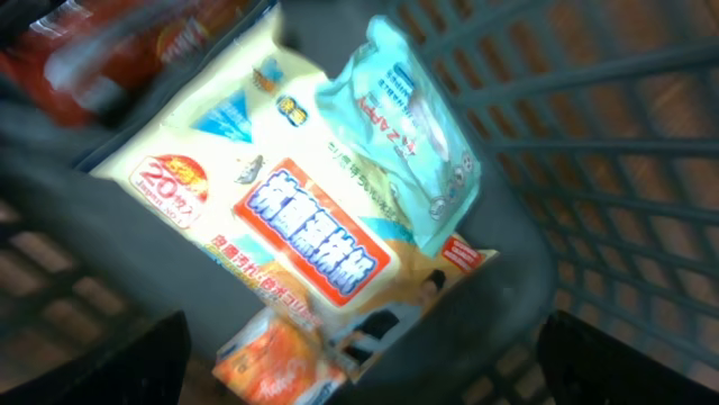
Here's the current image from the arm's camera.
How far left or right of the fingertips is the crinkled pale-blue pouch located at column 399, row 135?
Right 2.2cm.
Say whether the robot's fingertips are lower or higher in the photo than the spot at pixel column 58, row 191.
Lower.
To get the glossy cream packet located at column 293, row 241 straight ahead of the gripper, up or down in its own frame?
Down.
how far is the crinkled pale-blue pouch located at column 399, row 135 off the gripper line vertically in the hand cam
Up 1.5cm.
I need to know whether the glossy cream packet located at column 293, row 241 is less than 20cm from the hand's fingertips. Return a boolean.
True
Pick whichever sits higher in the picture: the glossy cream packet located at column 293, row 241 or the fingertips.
The glossy cream packet located at column 293, row 241.
